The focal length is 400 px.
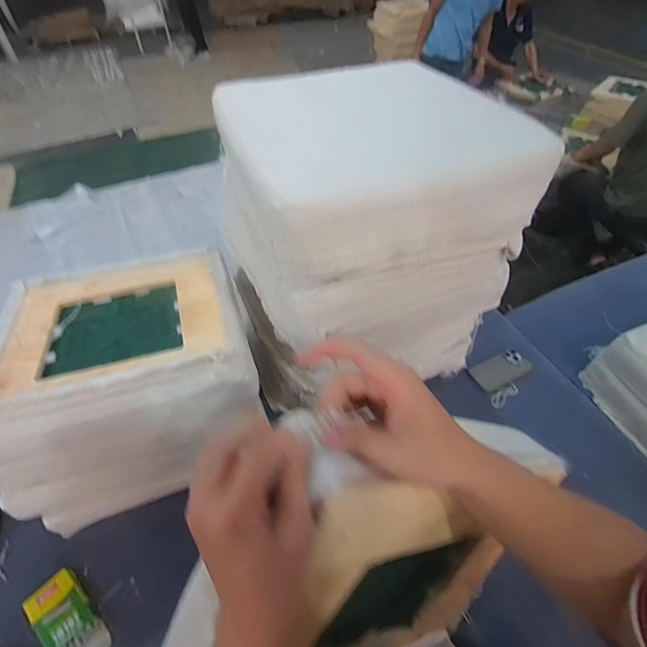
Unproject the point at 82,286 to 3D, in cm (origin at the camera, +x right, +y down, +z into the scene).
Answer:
(-51.7, -8.0, 85.5)

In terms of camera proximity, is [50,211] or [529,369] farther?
[50,211]

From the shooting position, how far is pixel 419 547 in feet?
1.421

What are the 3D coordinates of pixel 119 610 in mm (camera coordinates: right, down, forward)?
(-381, 536, 745)

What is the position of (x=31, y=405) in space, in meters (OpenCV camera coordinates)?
(-0.439, 0.124, 0.600)

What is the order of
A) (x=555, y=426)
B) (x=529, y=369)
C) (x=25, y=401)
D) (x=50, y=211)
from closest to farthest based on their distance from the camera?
(x=25, y=401)
(x=555, y=426)
(x=529, y=369)
(x=50, y=211)

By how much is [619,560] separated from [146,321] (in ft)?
2.562

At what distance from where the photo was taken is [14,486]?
0.704 meters

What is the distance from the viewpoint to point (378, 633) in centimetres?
56.3

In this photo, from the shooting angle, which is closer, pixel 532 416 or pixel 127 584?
pixel 127 584

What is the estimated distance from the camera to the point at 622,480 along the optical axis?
86.2 cm

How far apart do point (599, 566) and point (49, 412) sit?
28.21 inches

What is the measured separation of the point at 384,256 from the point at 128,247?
1.555 meters

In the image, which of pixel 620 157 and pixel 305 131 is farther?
pixel 620 157

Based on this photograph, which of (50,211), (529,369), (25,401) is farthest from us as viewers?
(50,211)

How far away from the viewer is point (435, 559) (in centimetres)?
56.4

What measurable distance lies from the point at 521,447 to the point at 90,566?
0.836 metres

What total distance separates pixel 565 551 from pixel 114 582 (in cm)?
80.4

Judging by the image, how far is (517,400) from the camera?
3.313ft

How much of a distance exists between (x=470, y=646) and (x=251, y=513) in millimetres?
672

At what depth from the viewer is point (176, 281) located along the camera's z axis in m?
0.851

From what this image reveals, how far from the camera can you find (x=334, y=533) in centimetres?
31.9

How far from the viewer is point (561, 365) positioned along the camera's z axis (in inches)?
46.47
